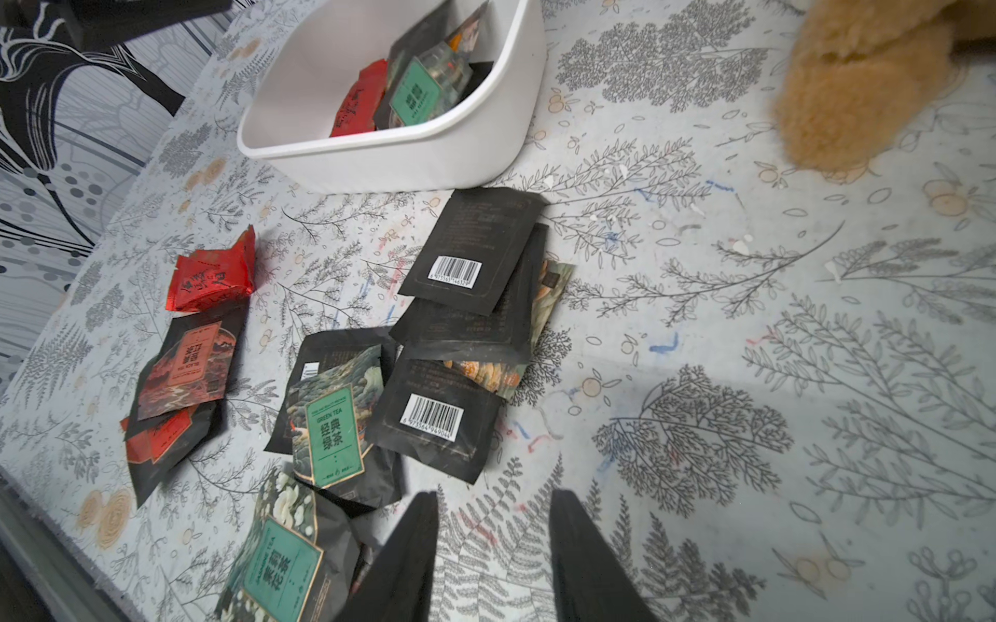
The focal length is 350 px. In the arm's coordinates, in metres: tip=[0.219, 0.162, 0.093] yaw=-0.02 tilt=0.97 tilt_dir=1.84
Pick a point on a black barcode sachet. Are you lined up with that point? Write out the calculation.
Black barcode sachet: pixel (430, 415)
Where the gripper would land if it went straight down: (560, 502)
Gap right in the picture ≈ -0.066 m
Gap up in the picture ≈ 0.039 m
Picture right, in the arm's axes = (cos(yaw), sin(yaw)) = (cos(-0.02), sin(-0.02)) = (1.000, -0.020)
Picture up, in the arm's axes = (-sin(yaw), cos(yaw)) = (0.020, 1.000)
Move = gap right × picture right + gap up × picture up = -0.066 × (1.000, -0.020) + 0.039 × (0.020, 1.000) = (-0.065, 0.040) m
Target = tip + move = (0.219, 0.162) + (-0.065, 0.040) = (0.154, 0.202) m
Distance to move = √((-0.065)² + 0.040²) = 0.076 m
Lined up (within 0.02 m)? 0.076 ≥ 0.02, so no
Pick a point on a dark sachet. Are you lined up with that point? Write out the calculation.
Dark sachet: pixel (468, 257)
Where the gripper would land if it went straight down: (560, 502)
Gap right in the picture ≈ -0.043 m
Gap up in the picture ≈ 0.125 m
Picture right, in the arm's axes = (cos(yaw), sin(yaw)) = (cos(-0.02), sin(-0.02)) = (1.000, -0.020)
Picture up, in the arm's axes = (-sin(yaw), cos(yaw)) = (0.020, 1.000)
Move = gap right × picture right + gap up × picture up = -0.043 × (1.000, -0.020) + 0.125 × (0.020, 1.000) = (-0.040, 0.126) m
Target = tip + move = (0.219, 0.162) + (-0.040, 0.126) = (0.179, 0.288) m
Distance to move = √((-0.040)² + 0.126²) = 0.132 m
Lined up (within 0.02 m)? 0.132 ≥ 0.02, so no
